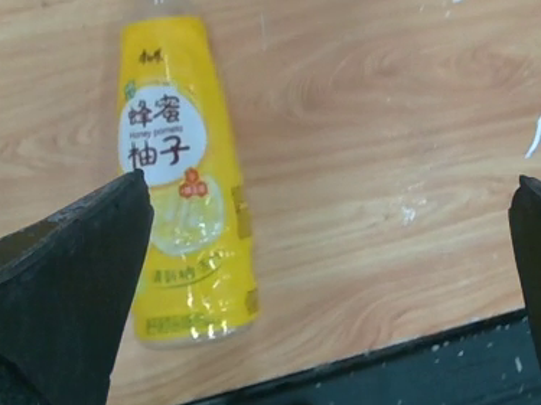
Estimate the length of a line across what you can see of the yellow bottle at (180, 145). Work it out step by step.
Real span ~ 5.9 cm
Opposite edges: (118, 150), (232, 141)
Span in pixels = sqrt((232 - 118)**2 + (150 - 141)**2) = 114 px
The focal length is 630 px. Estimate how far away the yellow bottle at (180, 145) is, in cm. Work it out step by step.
Distance from the camera = focal length * real span / span in pixels = 630 * 5.9 / 114 = 32.6 cm
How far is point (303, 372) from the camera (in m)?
0.387
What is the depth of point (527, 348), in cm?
41.3
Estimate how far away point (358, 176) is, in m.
0.398
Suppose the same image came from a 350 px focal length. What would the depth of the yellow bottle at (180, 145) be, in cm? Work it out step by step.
Distance from the camera = focal length * real span / span in pixels = 350 * 5.9 / 114 = 18.1 cm
